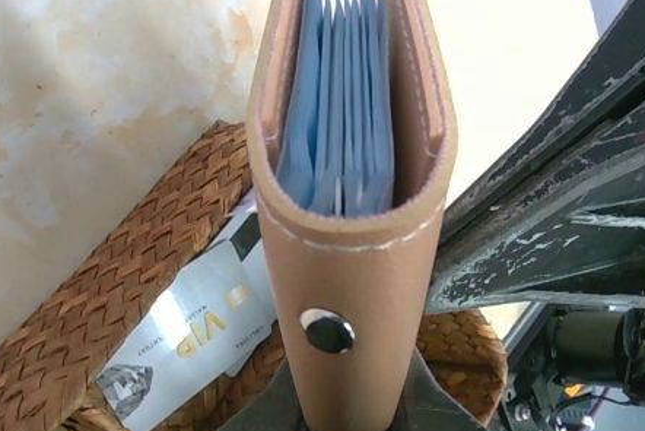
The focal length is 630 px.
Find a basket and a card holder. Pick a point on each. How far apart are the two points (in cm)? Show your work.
Basket: pixel (26, 405), depth: about 18.5 cm
Card holder: pixel (349, 247), depth: about 6.2 cm
Gap across the image: about 10.6 cm
Depth gap = 18.5 - 6.2 = 12.3 cm
Straight-line distance = sqrt(gap across the image^2 + depth gap^2) = sqrt(10.6^2 + 12.3^2) = 16.2 cm
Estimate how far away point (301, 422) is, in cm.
9.7
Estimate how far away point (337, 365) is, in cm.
7.8
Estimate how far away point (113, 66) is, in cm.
26.8
